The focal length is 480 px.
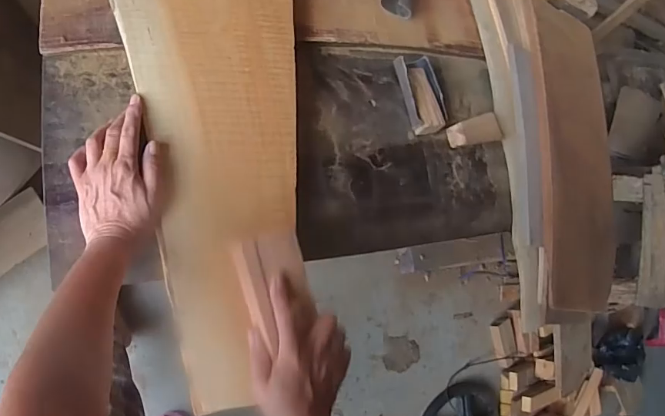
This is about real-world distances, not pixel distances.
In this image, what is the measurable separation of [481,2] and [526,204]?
1.124 ft

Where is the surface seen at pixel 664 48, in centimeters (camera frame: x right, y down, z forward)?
(192.2, -89.5, 209.7)

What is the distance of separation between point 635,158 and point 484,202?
1.47 meters

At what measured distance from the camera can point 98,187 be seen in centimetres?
42.3

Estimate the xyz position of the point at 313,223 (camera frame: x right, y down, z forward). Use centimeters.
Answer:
(-2.2, 1.9, 56.4)

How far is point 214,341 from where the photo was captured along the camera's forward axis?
0.48 metres

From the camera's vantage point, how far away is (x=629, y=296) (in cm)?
144.8

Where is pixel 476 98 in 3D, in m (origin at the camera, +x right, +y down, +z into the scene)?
(0.229, -0.170, 0.710)

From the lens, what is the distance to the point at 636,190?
4.665ft

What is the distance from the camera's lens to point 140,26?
0.46 meters

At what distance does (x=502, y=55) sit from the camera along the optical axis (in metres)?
0.71

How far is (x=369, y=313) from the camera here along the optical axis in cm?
138.3

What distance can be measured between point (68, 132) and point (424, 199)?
1.482 ft

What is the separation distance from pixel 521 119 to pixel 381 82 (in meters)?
0.21

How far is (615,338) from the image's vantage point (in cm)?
180.9

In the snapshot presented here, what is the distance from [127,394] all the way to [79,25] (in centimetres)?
61.9

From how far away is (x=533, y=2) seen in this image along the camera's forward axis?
66.9cm
